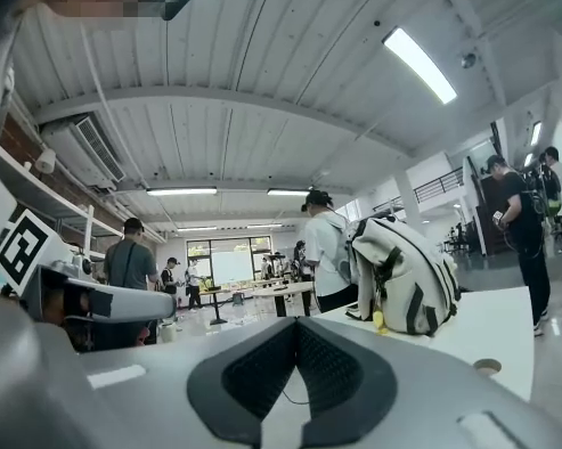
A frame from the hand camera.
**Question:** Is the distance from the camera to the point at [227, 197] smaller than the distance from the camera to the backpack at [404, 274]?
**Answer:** No

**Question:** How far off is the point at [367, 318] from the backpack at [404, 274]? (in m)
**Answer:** 0.27 m

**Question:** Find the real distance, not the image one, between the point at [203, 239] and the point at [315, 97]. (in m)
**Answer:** 4.43 m

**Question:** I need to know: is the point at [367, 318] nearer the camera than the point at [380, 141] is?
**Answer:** Yes

